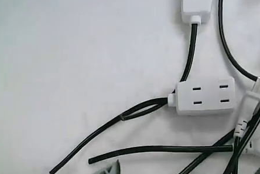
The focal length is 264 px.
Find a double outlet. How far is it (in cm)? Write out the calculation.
Position in the image: (205, 96)
Edges: (167, 99), (235, 94)
Size in the image = sqrt((235 - 167)**2 + (99 - 94)**2) = 68 px
Real size ~ 5.2 cm
Depth = focal length * real size / size in the image = 264 * 5.2 / 68 = 20.2 cm
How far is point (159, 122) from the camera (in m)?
0.229
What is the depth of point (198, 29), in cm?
24.4
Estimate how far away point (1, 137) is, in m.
0.259
